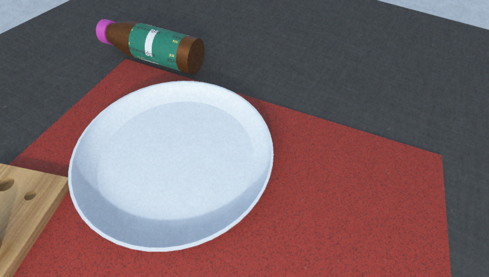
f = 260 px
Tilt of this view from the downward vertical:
37°
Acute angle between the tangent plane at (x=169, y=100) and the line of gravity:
65°
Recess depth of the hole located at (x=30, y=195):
0.4 centimeters
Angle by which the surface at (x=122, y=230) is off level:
30°
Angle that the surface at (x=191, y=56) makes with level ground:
89°
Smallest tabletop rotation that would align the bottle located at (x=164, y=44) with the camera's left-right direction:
21°
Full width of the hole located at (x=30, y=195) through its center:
0.9 centimeters
